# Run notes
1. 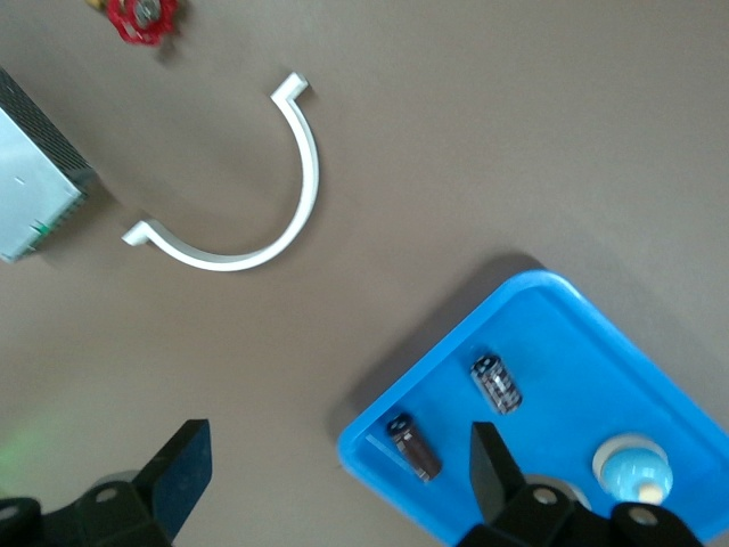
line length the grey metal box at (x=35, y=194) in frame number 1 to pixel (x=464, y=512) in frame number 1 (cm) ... 49
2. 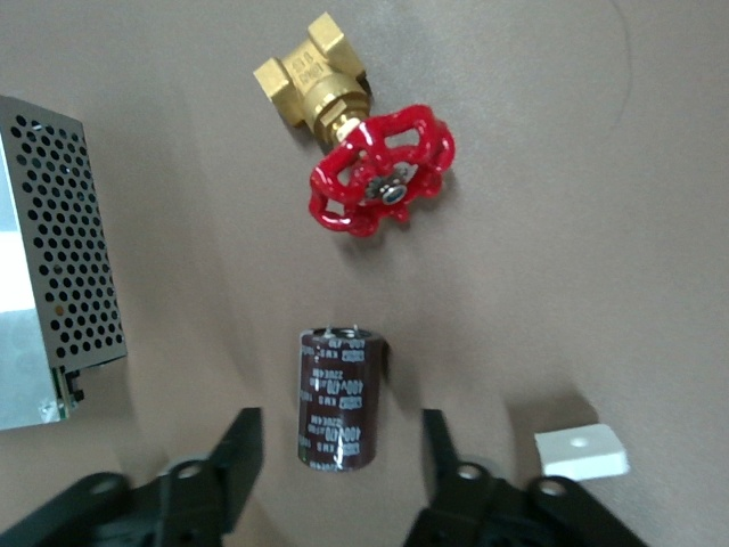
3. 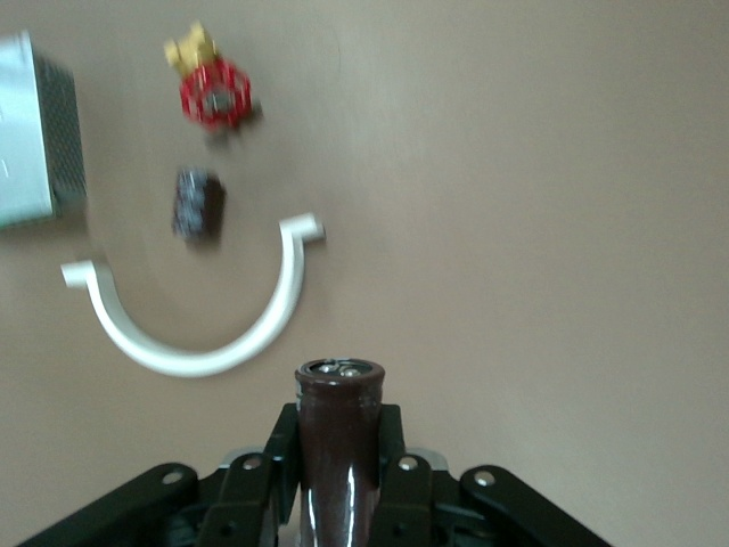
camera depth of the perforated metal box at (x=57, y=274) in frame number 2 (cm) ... 17
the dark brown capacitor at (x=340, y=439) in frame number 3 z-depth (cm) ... 14
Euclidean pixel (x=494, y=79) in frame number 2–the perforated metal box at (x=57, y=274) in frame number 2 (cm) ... 18
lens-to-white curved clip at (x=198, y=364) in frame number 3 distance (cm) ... 31
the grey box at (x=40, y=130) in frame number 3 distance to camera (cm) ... 32
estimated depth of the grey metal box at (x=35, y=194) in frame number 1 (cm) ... 34
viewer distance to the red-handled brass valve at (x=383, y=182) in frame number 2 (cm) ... 14
